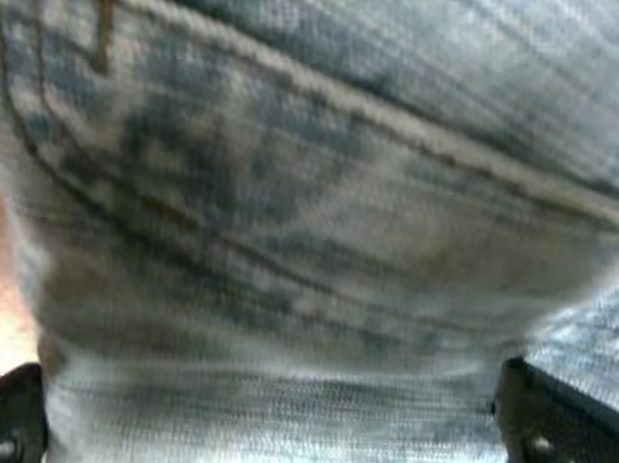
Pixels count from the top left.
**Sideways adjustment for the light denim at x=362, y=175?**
17 millimeters to the right

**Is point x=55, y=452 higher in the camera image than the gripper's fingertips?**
no

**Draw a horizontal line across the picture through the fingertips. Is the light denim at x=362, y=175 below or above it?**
above

